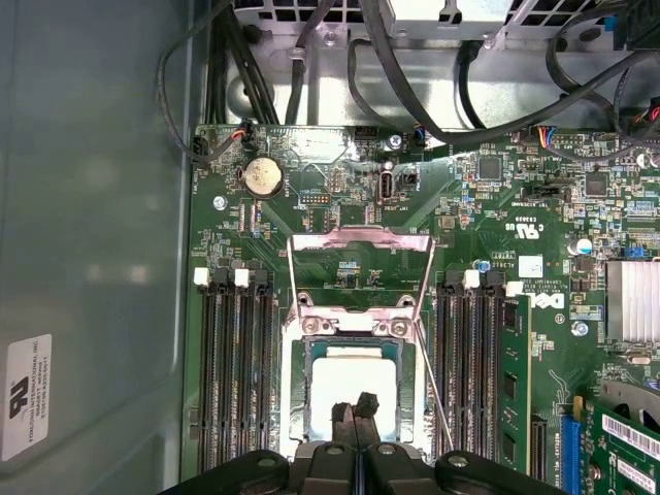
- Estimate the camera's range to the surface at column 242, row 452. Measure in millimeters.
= 215
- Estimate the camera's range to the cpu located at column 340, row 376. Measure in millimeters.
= 210
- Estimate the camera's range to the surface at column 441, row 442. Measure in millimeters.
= 215
